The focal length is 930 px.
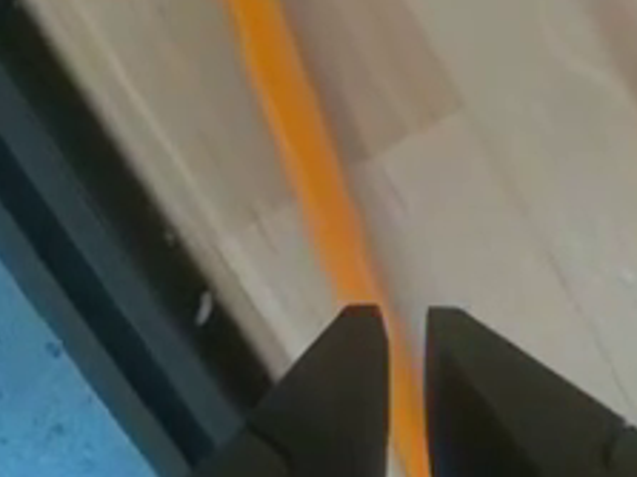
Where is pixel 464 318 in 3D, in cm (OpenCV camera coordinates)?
(1.5, 0.8, 9.6)

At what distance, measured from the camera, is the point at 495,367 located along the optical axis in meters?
0.083

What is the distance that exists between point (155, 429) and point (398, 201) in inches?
2.20

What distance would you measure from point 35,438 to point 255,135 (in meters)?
0.882

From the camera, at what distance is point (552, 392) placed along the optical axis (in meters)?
0.078

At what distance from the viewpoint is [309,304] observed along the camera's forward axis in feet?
0.501

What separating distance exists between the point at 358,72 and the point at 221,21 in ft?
0.072

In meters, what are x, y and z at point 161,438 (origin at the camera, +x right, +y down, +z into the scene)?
(-0.026, 0.033, 0.158)

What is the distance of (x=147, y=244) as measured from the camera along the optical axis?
0.491 feet

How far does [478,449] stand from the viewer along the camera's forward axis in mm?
76

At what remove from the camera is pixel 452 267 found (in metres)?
0.149

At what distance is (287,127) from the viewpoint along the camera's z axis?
14.0cm

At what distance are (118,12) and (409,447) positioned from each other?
81 mm

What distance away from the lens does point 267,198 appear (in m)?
0.148

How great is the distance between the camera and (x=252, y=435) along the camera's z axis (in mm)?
71

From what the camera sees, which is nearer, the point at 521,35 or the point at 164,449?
the point at 521,35

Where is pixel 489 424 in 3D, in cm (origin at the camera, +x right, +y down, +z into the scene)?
(1.3, 1.4, 7.3)

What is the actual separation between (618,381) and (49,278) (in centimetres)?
9.4

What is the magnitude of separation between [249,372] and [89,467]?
85.6 cm
